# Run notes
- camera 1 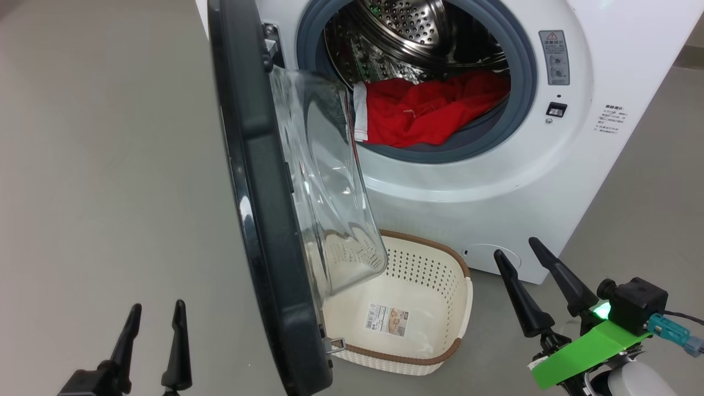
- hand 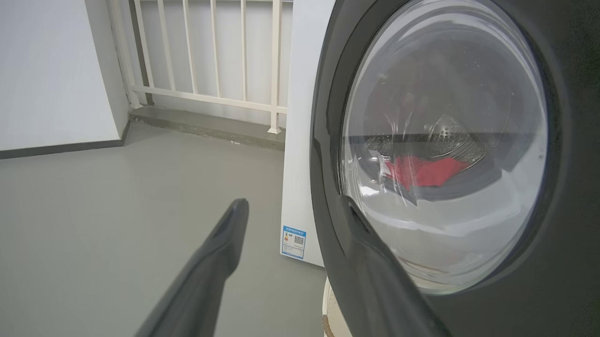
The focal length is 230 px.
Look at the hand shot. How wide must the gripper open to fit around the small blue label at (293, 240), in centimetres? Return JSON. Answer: {"value_cm": 6.3}
